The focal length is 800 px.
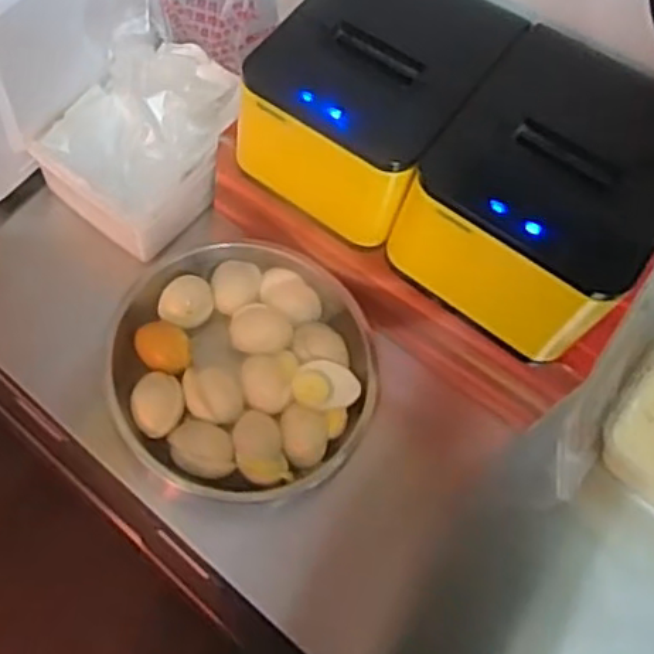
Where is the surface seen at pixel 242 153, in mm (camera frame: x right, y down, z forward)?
(-64, -134, 602)

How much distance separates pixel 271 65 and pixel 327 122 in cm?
5.9

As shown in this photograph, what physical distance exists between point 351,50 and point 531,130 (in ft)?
0.419

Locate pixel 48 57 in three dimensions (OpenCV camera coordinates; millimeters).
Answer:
(-232, -226, 618)

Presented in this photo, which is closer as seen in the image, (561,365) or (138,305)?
(561,365)

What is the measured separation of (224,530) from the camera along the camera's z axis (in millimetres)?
1142

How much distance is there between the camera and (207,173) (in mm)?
697

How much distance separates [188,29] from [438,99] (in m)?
0.286

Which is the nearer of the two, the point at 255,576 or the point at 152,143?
the point at 152,143

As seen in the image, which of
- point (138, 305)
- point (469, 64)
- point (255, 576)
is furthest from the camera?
point (255, 576)

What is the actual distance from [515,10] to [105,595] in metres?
1.341

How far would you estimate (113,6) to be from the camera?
25.60 inches

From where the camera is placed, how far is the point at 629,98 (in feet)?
1.889

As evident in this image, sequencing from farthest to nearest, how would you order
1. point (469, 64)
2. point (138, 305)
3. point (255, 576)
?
point (255, 576), point (138, 305), point (469, 64)

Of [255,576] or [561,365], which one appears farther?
[255,576]

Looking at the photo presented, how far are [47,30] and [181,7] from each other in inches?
5.03

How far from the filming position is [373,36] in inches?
21.57

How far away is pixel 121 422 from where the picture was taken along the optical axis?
24.55 inches

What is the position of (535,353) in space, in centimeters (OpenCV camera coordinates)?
(13.6, 1.2, 58.8)

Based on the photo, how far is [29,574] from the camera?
1509mm

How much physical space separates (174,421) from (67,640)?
3.459 ft

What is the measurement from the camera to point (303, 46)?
20.99 inches

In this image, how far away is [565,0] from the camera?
550 millimetres
